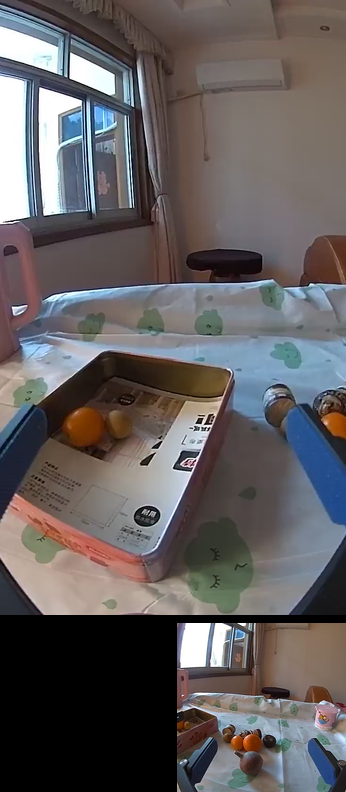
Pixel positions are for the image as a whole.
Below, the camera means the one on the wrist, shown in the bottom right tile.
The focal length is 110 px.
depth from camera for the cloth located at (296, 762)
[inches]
8.9 inches
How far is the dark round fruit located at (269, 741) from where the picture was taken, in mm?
281 millimetres
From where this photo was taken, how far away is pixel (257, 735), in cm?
29.6 centimetres
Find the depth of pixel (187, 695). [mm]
488 millimetres
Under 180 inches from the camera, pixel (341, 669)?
yes
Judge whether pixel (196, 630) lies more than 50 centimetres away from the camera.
yes
